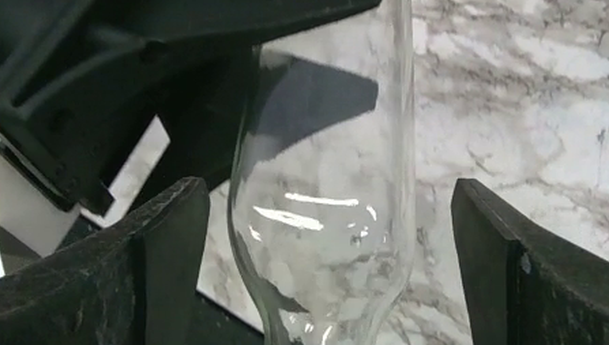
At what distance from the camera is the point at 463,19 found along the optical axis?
44.8 cm

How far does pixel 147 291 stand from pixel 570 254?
7.2cm

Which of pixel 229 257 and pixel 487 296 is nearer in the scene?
pixel 487 296

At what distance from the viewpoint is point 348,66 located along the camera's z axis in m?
0.20

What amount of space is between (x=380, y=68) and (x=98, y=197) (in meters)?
0.12

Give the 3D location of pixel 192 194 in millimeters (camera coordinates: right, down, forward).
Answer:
(-25, 5, 137)

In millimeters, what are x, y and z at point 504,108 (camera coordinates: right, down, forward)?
(151, -48, 432)

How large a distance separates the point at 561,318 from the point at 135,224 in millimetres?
77

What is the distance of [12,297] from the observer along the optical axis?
8.1cm

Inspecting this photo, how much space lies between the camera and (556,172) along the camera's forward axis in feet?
1.36

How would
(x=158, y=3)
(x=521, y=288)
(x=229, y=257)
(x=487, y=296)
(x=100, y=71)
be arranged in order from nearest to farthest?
(x=521, y=288)
(x=487, y=296)
(x=100, y=71)
(x=158, y=3)
(x=229, y=257)

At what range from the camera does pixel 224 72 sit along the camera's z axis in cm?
26.3

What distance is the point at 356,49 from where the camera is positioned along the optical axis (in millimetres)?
199

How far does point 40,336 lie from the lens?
7.4cm

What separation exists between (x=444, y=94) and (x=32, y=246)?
318mm

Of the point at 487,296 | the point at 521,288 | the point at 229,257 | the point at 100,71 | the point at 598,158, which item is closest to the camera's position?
the point at 521,288

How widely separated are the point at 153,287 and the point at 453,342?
357mm

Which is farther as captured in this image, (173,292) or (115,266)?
(173,292)

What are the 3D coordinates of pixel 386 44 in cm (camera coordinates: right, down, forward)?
(2.8, -4.4, 19.7)

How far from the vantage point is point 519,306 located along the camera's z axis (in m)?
0.09

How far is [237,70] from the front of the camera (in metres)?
0.26

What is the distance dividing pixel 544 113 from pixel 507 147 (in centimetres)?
3.7

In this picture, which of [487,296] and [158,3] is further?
[158,3]
